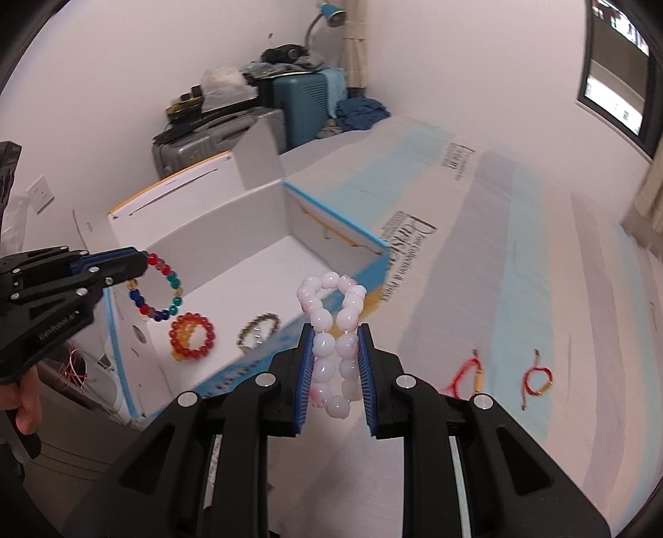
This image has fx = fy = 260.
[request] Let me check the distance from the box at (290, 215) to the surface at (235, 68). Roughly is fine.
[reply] My estimate is 65 centimetres.
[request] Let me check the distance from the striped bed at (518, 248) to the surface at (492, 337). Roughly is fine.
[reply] My estimate is 30 centimetres.
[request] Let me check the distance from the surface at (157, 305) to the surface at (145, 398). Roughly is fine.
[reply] My estimate is 20 centimetres.
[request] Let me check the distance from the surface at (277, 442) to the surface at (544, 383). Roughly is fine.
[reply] My estimate is 41 centimetres.
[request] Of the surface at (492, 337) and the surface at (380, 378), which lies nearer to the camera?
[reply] The closer one is the surface at (380, 378).
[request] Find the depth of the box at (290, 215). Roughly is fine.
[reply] Estimated at 45 centimetres.
